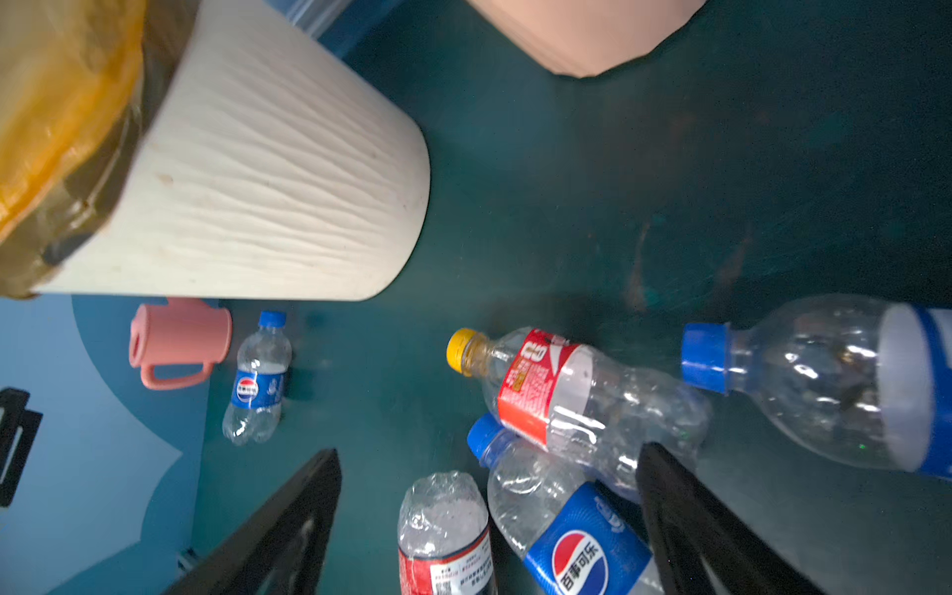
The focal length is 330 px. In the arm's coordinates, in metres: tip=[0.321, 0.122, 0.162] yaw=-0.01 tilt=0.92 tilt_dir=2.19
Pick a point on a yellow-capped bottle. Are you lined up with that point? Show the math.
Yellow-capped bottle: at (566, 391)
Where the gripper would land, going straight down: (587, 416)
Gap right in the image: about -0.010 m
Gap up in the image: about 0.011 m
Image right, in the arm's axes = (cos(yaw), sin(yaw)) = (cos(-0.01), sin(-0.01)) = (1.000, -0.010)
Image up, in the arm's axes = (-sin(yaw), cos(yaw)) = (0.010, 1.000)
Move = gap right * image right + gap up * image up = -0.010 * (1.000, -0.010) + 0.011 * (0.010, 1.000) = (-0.010, 0.011) m
New position = tip + move = (0.321, 0.122) + (-0.010, 0.011) = (0.311, 0.133) m
Length of the move = sqrt((-0.010)^2 + 0.011^2) = 0.015 m
Lined up (within 0.02 m)? 0.015 < 0.02, so yes
